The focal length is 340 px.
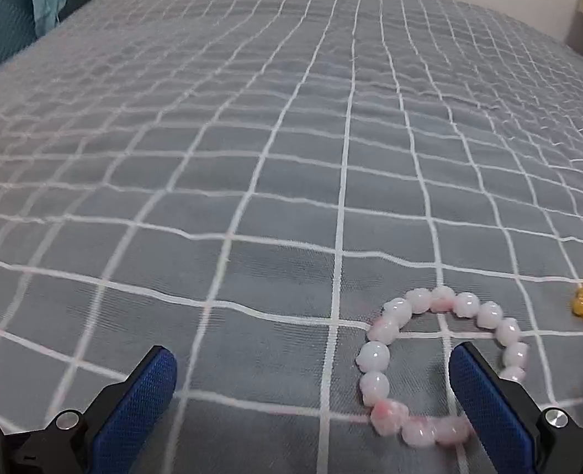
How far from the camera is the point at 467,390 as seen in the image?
88 mm

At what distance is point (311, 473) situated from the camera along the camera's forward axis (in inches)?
3.43

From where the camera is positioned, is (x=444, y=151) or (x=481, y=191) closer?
(x=481, y=191)

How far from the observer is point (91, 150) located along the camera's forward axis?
22.0 centimetres

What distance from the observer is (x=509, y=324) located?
120mm

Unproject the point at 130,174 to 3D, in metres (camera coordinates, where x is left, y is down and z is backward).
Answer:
(0.102, -0.040, -0.195)

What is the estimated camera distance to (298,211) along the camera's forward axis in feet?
0.568

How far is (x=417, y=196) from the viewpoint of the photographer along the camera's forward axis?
0.626 ft

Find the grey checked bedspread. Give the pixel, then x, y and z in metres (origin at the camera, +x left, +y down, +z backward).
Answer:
(291, 159), at (0.000, -0.048, -0.207)

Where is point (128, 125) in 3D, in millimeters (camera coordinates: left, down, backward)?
(134, -92, -245)

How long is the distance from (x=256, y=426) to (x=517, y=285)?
14.0cm

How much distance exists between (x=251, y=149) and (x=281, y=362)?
144 mm

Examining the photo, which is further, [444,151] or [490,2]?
[490,2]

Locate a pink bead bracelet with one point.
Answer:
(430, 369)

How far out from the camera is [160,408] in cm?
9.2

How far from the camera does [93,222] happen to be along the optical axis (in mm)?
161

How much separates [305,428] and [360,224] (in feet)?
0.340

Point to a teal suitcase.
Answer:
[4,22]

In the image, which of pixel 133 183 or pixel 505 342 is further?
pixel 133 183

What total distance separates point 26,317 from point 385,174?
0.213 m
